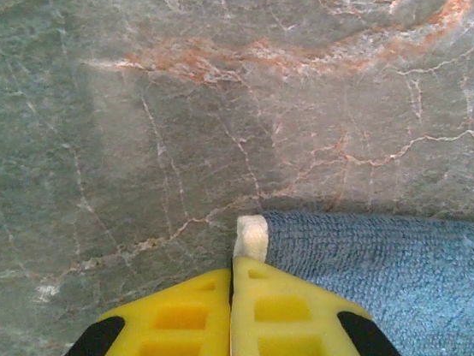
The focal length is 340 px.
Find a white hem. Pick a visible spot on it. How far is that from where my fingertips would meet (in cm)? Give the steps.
Where the fingertips would meet: at (231, 276), depth ≈ 9.4 cm
White hem: at (250, 239), depth ≈ 9.0 cm
Forward = object depth − fingertip depth = 9.0 − 9.4 = -0.4 cm
Right of the fingertips ≈ 0.5 cm
Down from the fingertips ≈ -1.1 cm
Total distance = √(forward² + right² + down²) = √((-0.4)² + 0.5² + (-1.1)²) = 1.3 cm
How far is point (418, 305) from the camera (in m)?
0.10
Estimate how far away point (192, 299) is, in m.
0.07
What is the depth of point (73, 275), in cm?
9.2
